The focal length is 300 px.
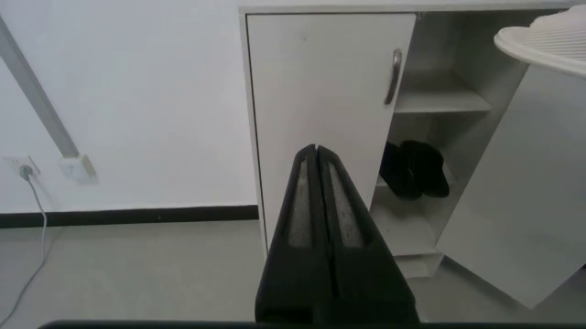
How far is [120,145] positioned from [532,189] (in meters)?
0.987

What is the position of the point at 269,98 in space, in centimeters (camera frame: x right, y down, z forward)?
(-3.6, -10.9, 47.3)

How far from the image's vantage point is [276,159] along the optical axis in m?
0.553

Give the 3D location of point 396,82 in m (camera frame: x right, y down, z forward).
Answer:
(0.161, -0.131, 0.463)

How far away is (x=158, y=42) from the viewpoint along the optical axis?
2.223 ft

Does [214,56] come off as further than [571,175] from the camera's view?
Yes

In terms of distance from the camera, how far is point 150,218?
1021mm

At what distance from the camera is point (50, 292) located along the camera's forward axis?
0.870m

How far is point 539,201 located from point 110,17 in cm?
95.0

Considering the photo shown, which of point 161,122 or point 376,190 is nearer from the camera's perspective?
point 161,122

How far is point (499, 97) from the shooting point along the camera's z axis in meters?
0.576

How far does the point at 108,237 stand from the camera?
1001 mm

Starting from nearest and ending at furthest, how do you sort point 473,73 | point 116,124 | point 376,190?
point 473,73
point 116,124
point 376,190

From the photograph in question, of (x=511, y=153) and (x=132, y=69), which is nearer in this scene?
(x=511, y=153)

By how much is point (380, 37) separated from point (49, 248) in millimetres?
1155

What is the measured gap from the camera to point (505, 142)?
570 millimetres

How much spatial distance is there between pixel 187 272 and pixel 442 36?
3.096 feet

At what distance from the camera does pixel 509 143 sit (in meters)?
0.566

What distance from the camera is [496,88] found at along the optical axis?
58.3 cm

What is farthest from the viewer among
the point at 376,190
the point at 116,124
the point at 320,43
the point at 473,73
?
the point at 376,190

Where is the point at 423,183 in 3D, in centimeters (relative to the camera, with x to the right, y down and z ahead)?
(30.7, 3.6, 70.4)

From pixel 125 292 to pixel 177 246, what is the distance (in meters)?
0.187

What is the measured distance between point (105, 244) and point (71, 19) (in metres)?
0.678
